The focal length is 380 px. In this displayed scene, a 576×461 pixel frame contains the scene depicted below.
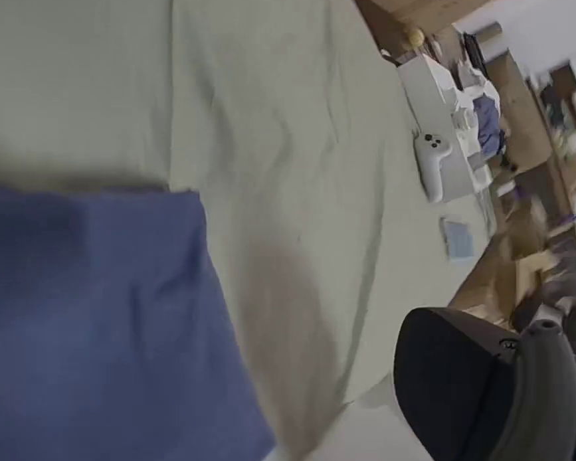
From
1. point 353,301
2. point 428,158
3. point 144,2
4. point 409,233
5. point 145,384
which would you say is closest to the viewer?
point 145,384

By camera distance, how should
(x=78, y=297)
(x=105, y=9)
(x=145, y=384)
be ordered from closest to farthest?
(x=78, y=297)
(x=145, y=384)
(x=105, y=9)

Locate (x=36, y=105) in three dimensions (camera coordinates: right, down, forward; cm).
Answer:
(-15.7, -7.3, 19.1)

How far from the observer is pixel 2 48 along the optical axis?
0.17 meters

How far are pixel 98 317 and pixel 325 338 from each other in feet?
0.68

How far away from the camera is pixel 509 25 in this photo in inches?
89.35

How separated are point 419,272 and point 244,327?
0.31 m

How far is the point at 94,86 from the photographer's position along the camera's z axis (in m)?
0.22

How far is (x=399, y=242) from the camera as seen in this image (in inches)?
19.01

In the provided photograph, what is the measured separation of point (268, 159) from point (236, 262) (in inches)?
4.13

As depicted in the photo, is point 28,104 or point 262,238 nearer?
point 28,104

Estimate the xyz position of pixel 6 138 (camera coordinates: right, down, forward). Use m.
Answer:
(-0.164, -0.047, 0.174)

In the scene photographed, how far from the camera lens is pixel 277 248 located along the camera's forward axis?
32.2 centimetres

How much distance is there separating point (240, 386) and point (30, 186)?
192 millimetres

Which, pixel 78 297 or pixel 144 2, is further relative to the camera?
pixel 144 2

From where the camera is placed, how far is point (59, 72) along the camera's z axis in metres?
0.20

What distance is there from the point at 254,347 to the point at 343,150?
25.3 centimetres

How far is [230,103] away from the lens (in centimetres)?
32.0

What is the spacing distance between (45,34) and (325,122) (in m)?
0.31

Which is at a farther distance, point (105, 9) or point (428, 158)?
point (428, 158)

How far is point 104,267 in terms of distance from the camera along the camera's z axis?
0.653ft

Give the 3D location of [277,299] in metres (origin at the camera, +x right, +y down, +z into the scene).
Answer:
(-0.007, 0.057, 0.310)

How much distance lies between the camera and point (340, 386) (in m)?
0.35
